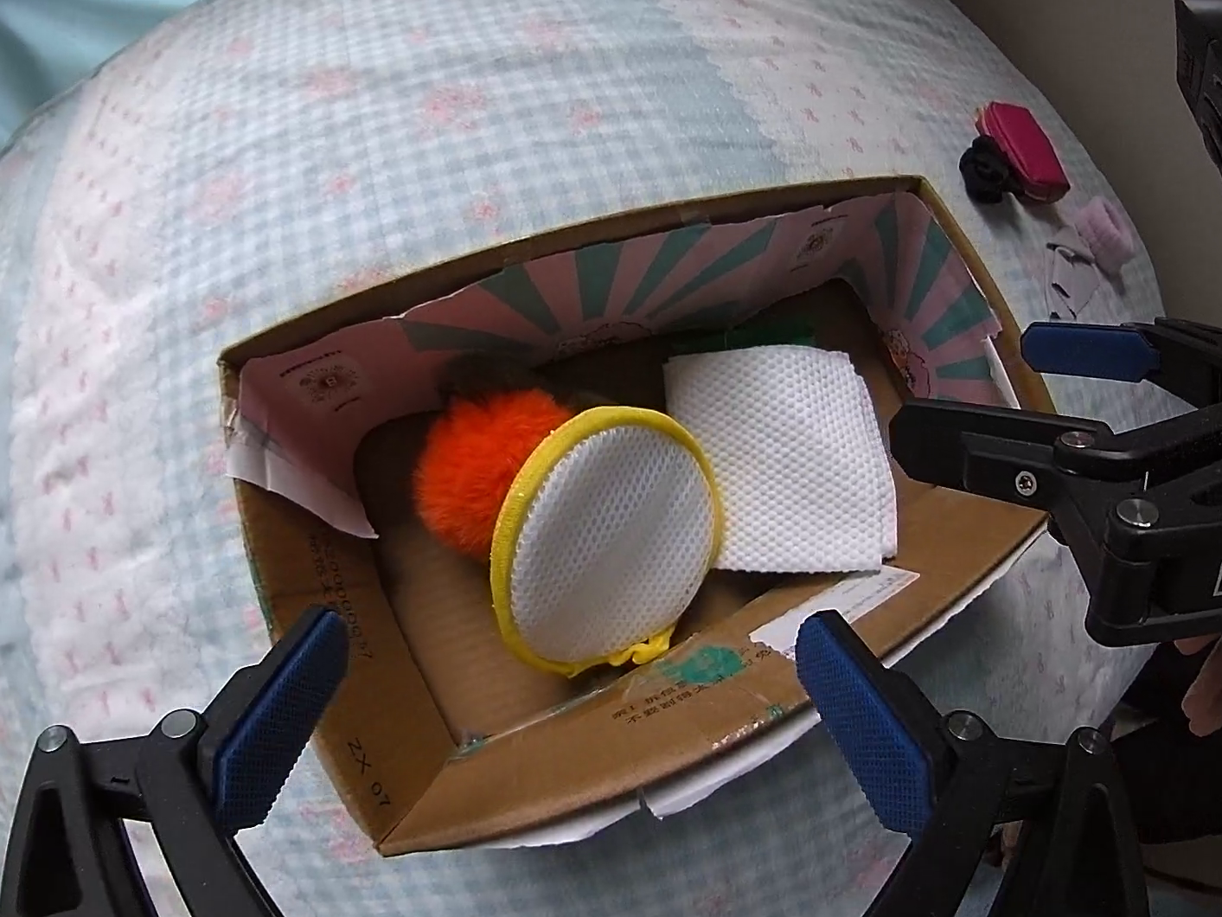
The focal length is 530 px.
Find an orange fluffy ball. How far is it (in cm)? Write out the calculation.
Position in the image: (480, 468)
Edge pixels: (434, 536), (520, 389)
Size in the image = √((520 - 434)² + (536 - 389)²) = 170 px
True size ≈ 6.5 cm
Distance = focal length × true size / size in the image = 530 × 6.5 / 170 = 20.3 cm
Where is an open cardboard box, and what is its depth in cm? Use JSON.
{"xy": [540, 753], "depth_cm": 16.9}
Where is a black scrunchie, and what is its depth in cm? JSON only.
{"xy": [986, 169], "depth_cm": 28.0}
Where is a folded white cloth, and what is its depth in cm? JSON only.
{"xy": [783, 459], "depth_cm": 21.5}
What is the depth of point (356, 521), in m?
0.21
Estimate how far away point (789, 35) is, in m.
0.33
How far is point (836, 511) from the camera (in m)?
0.20
